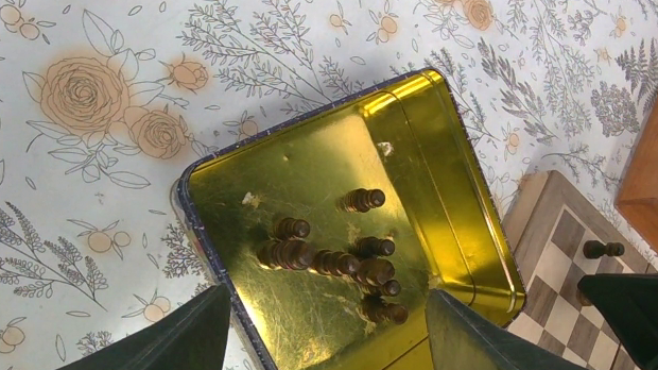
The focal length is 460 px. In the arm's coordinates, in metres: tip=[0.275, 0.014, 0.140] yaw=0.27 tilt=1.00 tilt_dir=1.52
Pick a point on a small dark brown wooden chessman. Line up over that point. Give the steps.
Small dark brown wooden chessman: pixel (594, 250)
Going straight down, the gripper lands at: (236, 282)
Offset right in the image ≈ 0.282 m
Offset up in the image ≈ 0.023 m
Image right, in the arm's axes = (cos(yaw), sin(yaw)) = (cos(0.27), sin(0.27)) = (0.964, 0.267)
Image up, in the arm's axes = (-sin(yaw), cos(yaw)) = (-0.267, 0.964)
Move = offset right × image right + offset up × image up = 0.282 × (0.964, 0.267) + 0.023 × (-0.267, 0.964) = (0.266, 0.097) m
Target = tip + move = (0.275, 0.014) + (0.266, 0.097) = (0.541, 0.111) m
Distance to move = √(0.266² + 0.097²) = 0.283 m
Lined up before moving (within 0.02 m)? 0.283 ≥ 0.02, so no
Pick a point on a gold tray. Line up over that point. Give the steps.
Gold tray: pixel (348, 368)
Going straight down, the gripper lands at: (236, 282)
Offset right in the image ≈ 0.074 m
Offset up in the image ≈ -0.057 m
Image right, in the arm's axes = (cos(yaw), sin(yaw)) = (cos(0.27), sin(0.27)) = (0.964, 0.267)
Image up, in the arm's axes = (-sin(yaw), cos(yaw)) = (-0.267, 0.964)
Move = offset right × image right + offset up × image up = 0.074 × (0.964, 0.267) + (-0.057) × (-0.267, 0.964) = (0.087, -0.035) m
Target = tip + move = (0.275, 0.014) + (0.087, -0.035) = (0.362, -0.021) m
Distance to move = √(0.087² + (-0.035)²) = 0.094 m
Lined up before moving (within 0.02 m)? 0.094 ≥ 0.02, so no
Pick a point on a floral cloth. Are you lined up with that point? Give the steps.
Floral cloth: pixel (67, 90)
Going straight down, the gripper lands at: (236, 282)
Offset right in the image ≈ -0.088 m
Offset up in the image ≈ 0.100 m
Image right, in the arm's axes = (cos(yaw), sin(yaw)) = (cos(0.27), sin(0.27)) = (0.964, 0.267)
Image up, in the arm's axes = (-sin(yaw), cos(yaw)) = (-0.267, 0.964)
Move = offset right × image right + offset up × image up = -0.088 × (0.964, 0.267) + 0.100 × (-0.267, 0.964) = (-0.112, 0.073) m
Target = tip + move = (0.275, 0.014) + (-0.112, 0.073) = (0.163, 0.087) m
Distance to move = √((-0.112)² + 0.073²) = 0.134 m
Lined up (within 0.02 m)? 0.134 ≥ 0.02, so no
